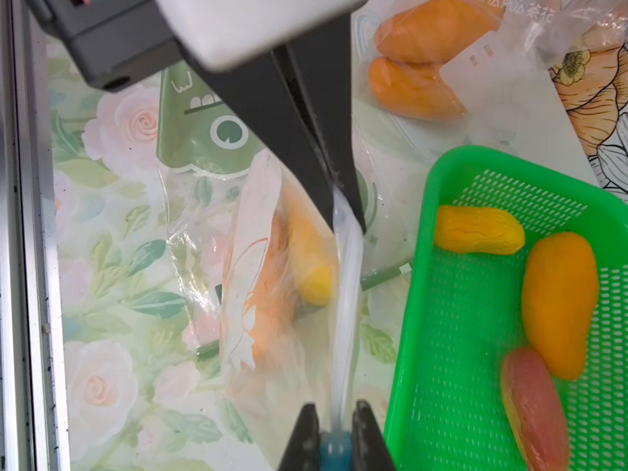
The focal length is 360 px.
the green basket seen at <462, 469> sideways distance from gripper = 0.13 metres right.
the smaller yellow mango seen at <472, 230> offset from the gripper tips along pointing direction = 0.29 metres.
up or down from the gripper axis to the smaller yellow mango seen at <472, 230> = Down.
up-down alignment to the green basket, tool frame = 0.30 metres down.
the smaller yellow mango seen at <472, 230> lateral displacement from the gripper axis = 0.15 metres right.
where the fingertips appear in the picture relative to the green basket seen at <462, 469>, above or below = Above.
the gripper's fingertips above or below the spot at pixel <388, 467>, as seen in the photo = Above.
